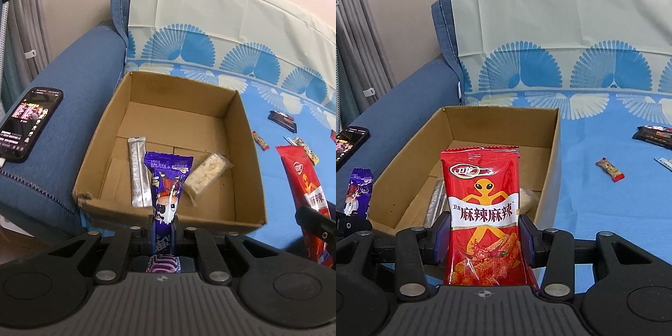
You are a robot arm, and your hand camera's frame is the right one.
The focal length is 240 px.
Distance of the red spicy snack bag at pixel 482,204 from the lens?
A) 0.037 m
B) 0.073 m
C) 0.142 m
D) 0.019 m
C)
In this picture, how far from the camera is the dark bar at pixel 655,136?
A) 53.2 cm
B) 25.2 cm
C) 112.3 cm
A)
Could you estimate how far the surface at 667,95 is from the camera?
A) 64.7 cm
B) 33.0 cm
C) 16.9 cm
A)
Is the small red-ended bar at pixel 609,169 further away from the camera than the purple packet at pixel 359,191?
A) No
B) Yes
B)
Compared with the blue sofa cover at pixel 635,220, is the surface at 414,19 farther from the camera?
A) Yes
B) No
A)
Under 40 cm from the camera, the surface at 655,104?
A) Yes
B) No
B)
